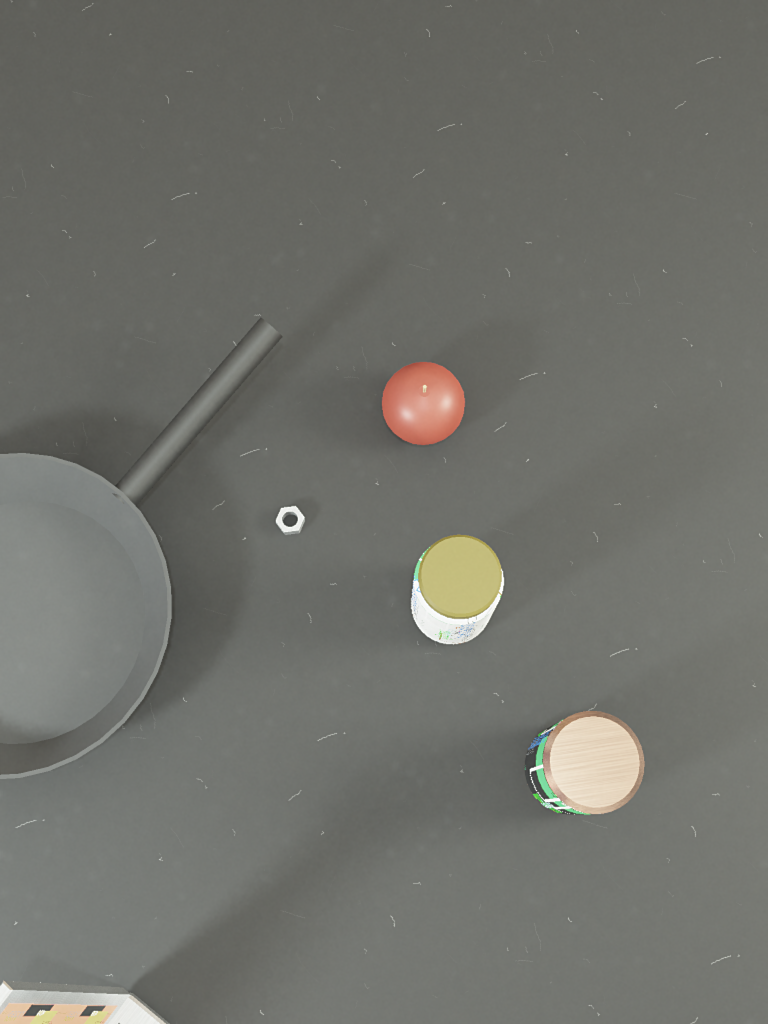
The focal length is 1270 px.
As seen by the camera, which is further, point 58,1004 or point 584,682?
point 584,682

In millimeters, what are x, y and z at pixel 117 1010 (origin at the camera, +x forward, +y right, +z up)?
(891, -187, -349)

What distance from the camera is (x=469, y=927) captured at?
91.6 cm

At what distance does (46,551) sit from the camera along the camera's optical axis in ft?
3.207

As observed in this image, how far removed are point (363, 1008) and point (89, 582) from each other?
0.372 meters

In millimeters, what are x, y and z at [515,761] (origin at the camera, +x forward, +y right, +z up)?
(944, 98, -185)

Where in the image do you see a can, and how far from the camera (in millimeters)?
(585, 764), 823 millimeters

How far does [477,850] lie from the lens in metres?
0.929

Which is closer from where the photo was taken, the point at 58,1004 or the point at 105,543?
the point at 58,1004

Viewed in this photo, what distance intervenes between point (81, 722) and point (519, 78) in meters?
0.638

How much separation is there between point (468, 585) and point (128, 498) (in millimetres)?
271

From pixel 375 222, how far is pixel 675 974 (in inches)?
24.55

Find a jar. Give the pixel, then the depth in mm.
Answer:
(456, 588), 848 mm

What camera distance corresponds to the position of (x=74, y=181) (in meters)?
1.055

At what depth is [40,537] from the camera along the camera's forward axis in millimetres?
980

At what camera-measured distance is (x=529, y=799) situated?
937mm

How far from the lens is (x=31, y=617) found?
0.966 meters

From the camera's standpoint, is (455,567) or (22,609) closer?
(455,567)

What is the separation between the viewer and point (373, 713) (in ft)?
3.124
